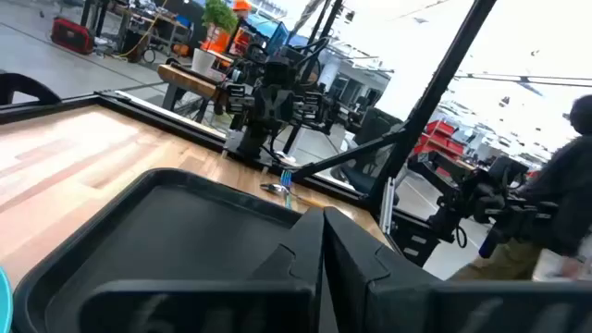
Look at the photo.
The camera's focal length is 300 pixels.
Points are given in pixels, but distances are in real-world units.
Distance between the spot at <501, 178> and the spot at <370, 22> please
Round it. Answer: Estimated: 4.6 meters.
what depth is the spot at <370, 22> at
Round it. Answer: 4.7 meters from the camera.
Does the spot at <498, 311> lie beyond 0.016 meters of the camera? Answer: Yes.
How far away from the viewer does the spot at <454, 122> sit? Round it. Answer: The camera is 4.5 meters from the spot at <454, 122>.
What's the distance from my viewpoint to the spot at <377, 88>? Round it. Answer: 4.8 meters.
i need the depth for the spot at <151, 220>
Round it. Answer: Roughly 0.4 meters from the viewpoint.
